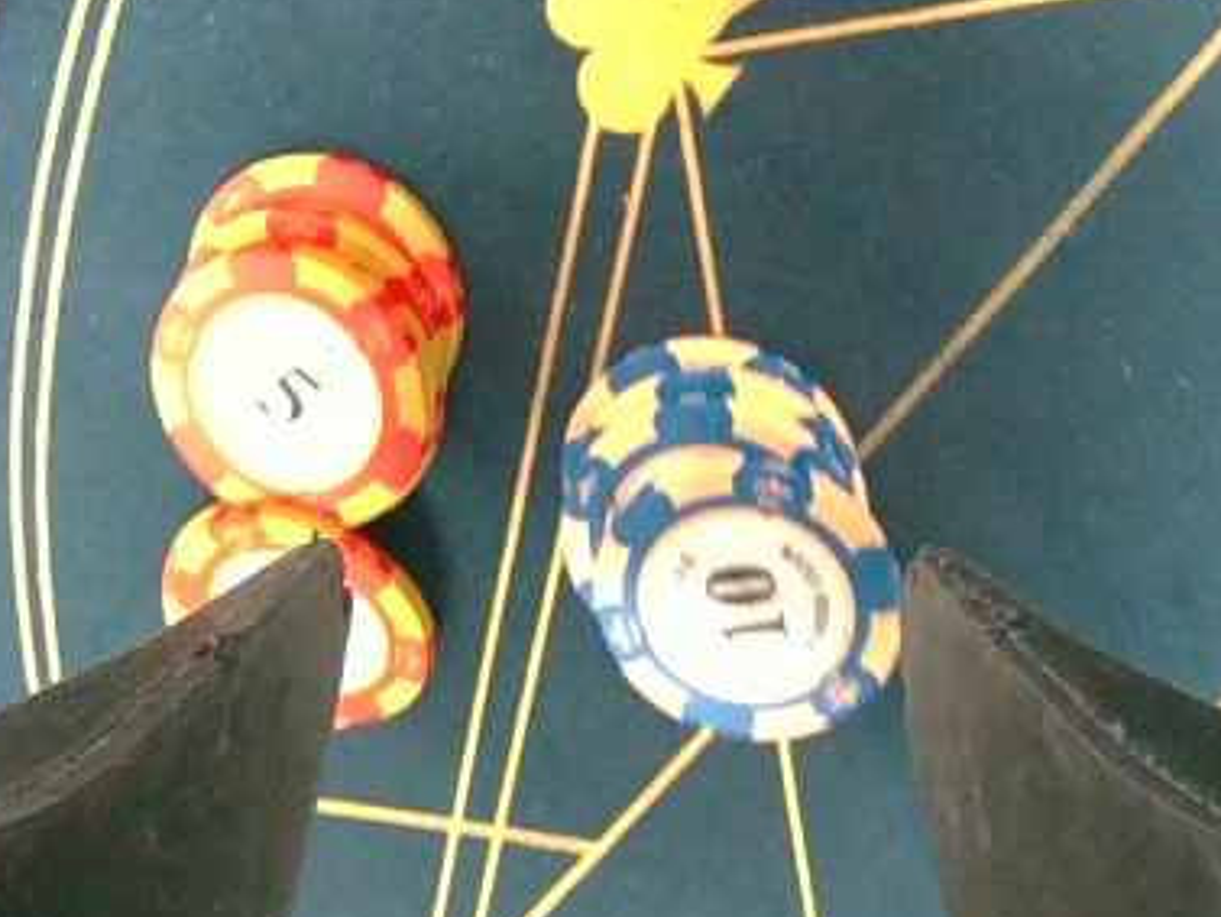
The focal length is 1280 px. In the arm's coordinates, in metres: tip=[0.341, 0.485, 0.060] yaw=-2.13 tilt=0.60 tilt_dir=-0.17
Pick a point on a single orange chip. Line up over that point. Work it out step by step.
Single orange chip: pixel (380, 630)
Spot straight below the gripper: (645, 528)
Gap right in the picture ≈ -0.039 m
Gap up in the picture ≈ -0.022 m
Picture right, in the arm's axes = (cos(yaw), sin(yaw)) = (cos(-2.13), sin(-2.13)) = (-0.531, -0.848)
Picture up, in the arm's axes = (-sin(yaw), cos(yaw)) = (0.848, -0.531)
Move = gap right × picture right + gap up × picture up = -0.039 × (-0.531, -0.848) + (-0.022) × (0.848, -0.531) = (0.002, 0.045) m
Target = tip + move = (0.341, 0.485) + (0.002, 0.045) = (0.343, 0.530) m
Length of the move = √(0.002² + 0.045²) = 0.045 m
Lined up before moving (within 0.02 m)? 0.045 ≥ 0.02, so no
